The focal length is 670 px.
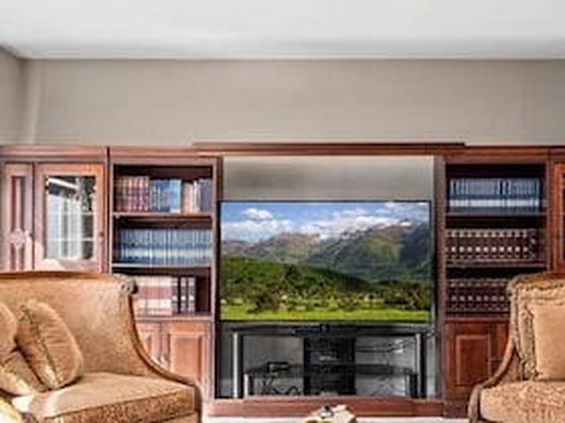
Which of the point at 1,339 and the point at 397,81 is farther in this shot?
the point at 397,81

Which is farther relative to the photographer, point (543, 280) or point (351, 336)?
point (351, 336)

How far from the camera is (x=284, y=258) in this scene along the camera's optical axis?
4926 millimetres

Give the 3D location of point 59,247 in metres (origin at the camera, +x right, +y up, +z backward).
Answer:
(-1.61, -0.28, -5.14)

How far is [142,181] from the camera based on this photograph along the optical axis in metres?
5.18

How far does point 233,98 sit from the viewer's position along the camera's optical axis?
5.46m

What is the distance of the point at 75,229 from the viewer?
16.9 feet

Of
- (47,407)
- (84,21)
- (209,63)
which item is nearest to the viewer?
(47,407)

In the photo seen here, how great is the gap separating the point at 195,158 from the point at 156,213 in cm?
52

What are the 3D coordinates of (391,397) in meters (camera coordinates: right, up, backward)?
(0.79, -1.35, -4.72)

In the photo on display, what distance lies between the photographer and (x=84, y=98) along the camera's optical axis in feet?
18.4

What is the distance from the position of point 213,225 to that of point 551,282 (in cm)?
246

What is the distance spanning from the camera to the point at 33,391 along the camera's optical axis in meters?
3.19

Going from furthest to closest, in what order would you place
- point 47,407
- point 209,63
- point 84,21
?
point 209,63 > point 84,21 > point 47,407

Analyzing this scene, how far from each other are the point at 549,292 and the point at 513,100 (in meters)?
2.25

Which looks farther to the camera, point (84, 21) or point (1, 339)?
point (84, 21)

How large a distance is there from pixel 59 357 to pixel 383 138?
297 centimetres

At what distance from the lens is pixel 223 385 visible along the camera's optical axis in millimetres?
5088

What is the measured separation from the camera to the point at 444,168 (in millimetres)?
4822

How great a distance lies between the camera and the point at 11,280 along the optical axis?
12.1 feet

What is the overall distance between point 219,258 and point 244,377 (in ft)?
3.03

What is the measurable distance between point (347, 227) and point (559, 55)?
2.13 metres

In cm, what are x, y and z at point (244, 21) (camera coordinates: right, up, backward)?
(-23, 122, -448)
